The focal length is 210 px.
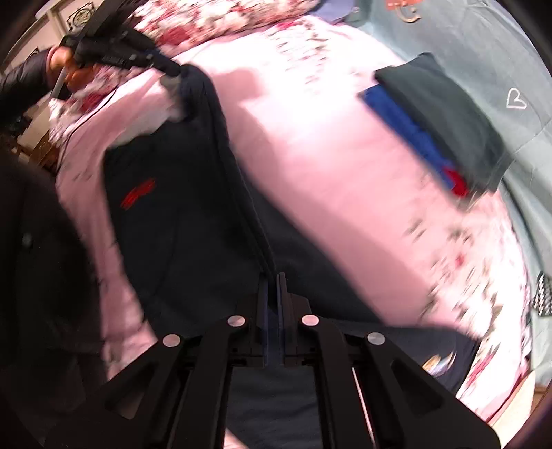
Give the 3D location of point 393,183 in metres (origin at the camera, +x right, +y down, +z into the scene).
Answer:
(0.174, -0.056, 0.265)

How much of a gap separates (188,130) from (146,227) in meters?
0.145

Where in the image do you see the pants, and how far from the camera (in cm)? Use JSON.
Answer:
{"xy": [179, 224], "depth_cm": 22.3}

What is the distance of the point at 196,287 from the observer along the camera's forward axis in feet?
0.653

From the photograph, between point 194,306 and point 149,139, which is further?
point 149,139

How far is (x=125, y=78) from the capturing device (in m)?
0.307

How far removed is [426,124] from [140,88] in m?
0.545

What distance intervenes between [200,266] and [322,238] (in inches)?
5.56

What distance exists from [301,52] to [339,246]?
16.52 inches

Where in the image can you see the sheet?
(448, 121)

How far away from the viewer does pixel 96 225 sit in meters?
0.230

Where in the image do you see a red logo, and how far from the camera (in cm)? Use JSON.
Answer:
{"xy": [138, 193], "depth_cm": 24.0}

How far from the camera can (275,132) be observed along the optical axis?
11.46 inches

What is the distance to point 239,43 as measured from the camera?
37.5 centimetres

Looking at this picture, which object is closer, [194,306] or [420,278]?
[194,306]

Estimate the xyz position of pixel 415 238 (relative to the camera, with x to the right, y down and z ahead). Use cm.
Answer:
(19.6, 2.3, 24.1)

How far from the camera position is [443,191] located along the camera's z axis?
0.257 meters

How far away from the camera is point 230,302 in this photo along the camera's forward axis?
7.60 inches

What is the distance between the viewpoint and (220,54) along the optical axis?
362 millimetres

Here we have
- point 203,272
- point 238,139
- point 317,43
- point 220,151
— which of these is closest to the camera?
point 220,151
